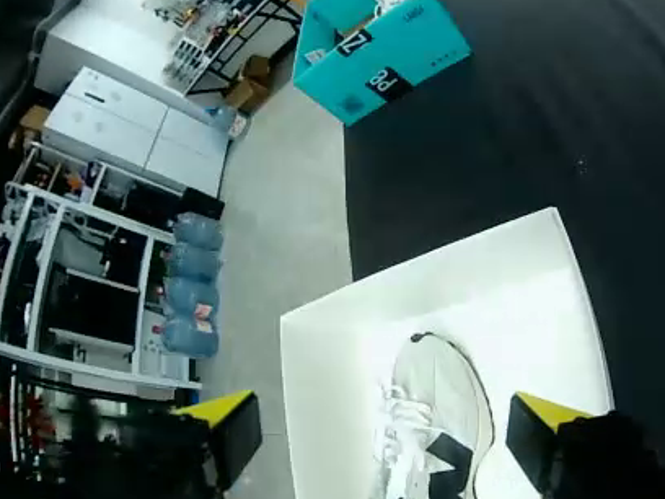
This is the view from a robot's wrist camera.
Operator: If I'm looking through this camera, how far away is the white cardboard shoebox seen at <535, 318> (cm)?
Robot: ~31 centimetres
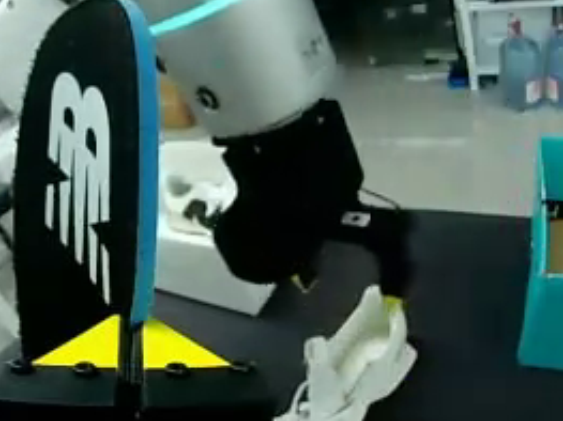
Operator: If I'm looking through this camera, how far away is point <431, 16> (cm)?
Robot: ~317 centimetres
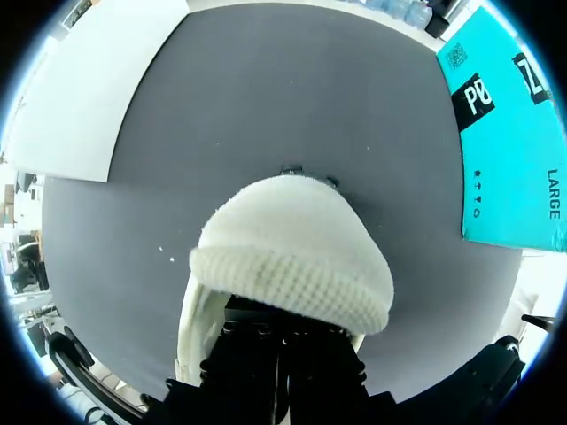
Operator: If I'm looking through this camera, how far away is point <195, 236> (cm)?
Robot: ~14 centimetres
